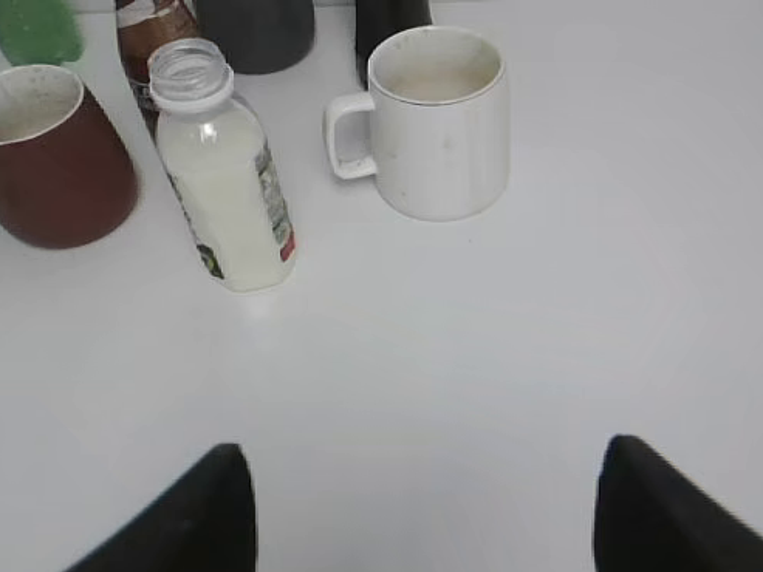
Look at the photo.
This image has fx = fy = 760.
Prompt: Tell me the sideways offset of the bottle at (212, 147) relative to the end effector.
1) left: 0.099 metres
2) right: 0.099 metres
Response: 1

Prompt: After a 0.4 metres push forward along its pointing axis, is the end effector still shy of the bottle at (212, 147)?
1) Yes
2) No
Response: 2

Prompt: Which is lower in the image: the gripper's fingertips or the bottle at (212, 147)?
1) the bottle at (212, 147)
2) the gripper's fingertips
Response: 2

